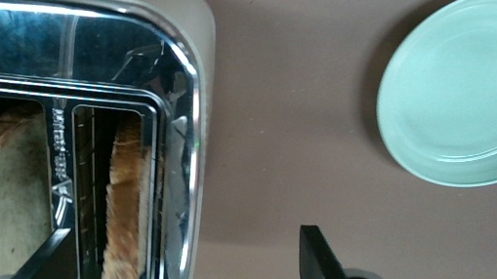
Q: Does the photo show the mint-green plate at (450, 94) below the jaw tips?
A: No
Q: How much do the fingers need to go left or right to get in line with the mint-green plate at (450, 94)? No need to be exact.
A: Right 0.24 meters
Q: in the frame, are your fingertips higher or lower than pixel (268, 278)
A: Higher
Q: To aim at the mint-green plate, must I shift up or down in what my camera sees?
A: Up
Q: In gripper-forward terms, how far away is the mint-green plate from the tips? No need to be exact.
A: Approximately 0.21 meters
